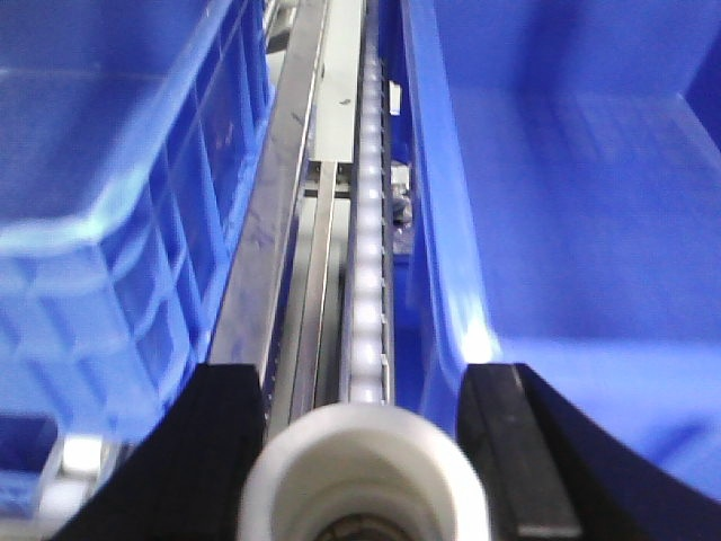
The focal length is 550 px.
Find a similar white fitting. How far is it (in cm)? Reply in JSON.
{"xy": [366, 473], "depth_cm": 9.4}
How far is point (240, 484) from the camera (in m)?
0.080
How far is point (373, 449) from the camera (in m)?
0.091
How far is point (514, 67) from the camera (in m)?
0.560
